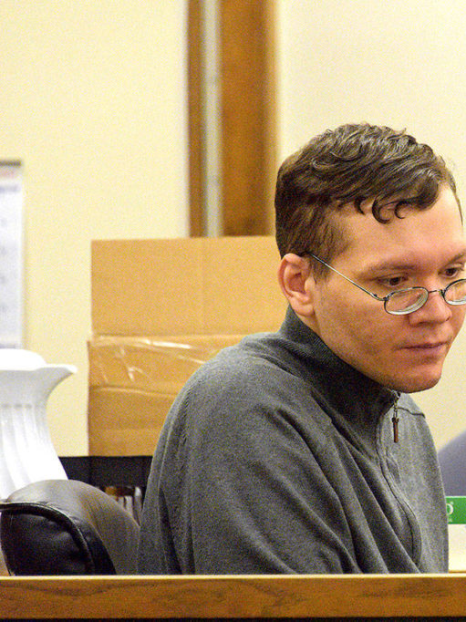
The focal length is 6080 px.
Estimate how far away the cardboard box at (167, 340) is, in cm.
580.0
